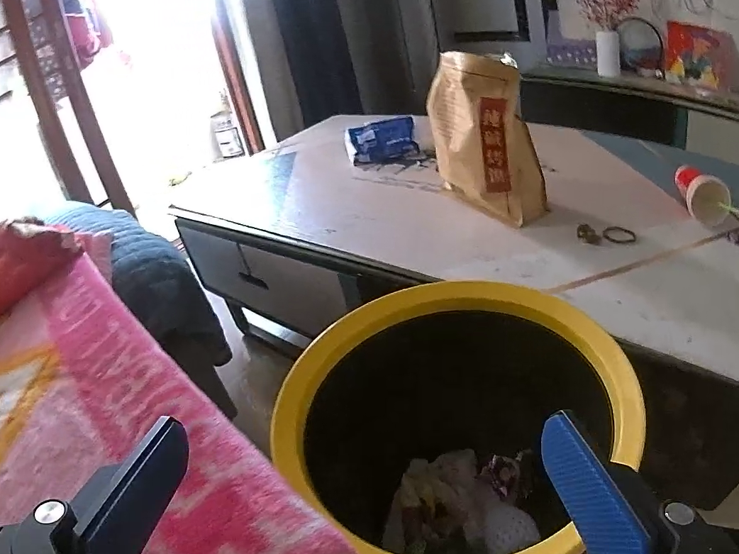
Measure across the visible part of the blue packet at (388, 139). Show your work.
Physical span ≈ 14.4 cm
Edge pixels: (350, 148), (413, 135)
Span in pixels = √((413 − 350)² + (148 − 135)²) = 64 px
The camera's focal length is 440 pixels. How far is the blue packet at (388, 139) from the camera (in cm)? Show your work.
Depth = focal length × physical span / span in pixels = 440 × 14.4 / 64 = 99.0 cm
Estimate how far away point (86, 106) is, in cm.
134.1
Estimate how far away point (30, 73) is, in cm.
109.0
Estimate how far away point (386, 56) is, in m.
1.92
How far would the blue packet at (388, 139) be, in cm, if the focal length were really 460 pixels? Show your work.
Depth = focal length × physical span / span in pixels = 460 × 14.4 / 64 = 103.5 cm
